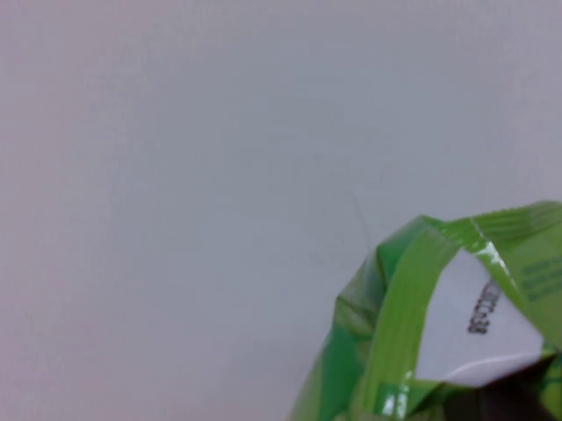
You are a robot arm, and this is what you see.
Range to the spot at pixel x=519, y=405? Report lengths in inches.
3.3 in from the camera.
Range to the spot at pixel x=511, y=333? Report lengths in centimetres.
9.2 cm, roughly.
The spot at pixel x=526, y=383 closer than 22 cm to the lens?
yes
